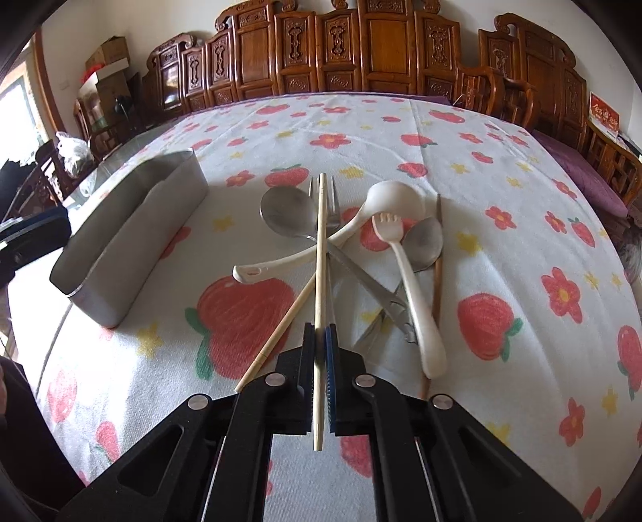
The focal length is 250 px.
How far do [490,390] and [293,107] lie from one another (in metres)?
0.581

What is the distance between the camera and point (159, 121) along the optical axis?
1.303 meters

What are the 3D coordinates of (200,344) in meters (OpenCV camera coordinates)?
(-0.080, 0.049, 0.147)

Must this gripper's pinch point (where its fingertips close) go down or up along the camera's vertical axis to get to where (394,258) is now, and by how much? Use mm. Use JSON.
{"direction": "up", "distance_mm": 45}

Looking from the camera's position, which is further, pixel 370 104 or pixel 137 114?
pixel 137 114

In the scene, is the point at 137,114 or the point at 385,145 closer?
the point at 385,145

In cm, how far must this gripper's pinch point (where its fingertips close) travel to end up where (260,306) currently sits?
5.3

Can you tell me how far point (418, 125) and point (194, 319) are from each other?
42.1 cm

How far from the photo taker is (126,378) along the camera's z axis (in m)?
0.130

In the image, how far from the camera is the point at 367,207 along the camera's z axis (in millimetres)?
177

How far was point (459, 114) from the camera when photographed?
398 millimetres

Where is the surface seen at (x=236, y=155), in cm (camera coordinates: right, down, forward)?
(-12.1, -16.9, 32.0)

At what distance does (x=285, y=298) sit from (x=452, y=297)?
0.113 metres

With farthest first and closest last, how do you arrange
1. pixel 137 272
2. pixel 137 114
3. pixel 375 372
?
pixel 137 114 → pixel 137 272 → pixel 375 372

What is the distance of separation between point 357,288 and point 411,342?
0.166 ft

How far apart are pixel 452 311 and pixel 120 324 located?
0.859 ft

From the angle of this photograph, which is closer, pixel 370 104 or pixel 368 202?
pixel 368 202

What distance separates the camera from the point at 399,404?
0.066 meters

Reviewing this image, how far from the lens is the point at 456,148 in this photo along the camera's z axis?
0.929ft

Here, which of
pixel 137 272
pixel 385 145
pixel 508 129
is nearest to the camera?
pixel 137 272

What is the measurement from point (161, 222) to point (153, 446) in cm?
20.9

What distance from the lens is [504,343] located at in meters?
0.122

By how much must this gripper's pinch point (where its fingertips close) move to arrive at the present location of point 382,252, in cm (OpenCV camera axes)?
(4.6, -5.0, 5.0)

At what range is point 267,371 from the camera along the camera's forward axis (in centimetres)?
13.3

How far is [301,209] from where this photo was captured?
0.188m

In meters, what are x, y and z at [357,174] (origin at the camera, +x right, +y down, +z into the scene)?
(0.040, -0.103, 0.248)

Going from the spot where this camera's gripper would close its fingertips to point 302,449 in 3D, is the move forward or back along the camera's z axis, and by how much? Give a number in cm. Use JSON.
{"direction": "back", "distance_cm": 2.5}
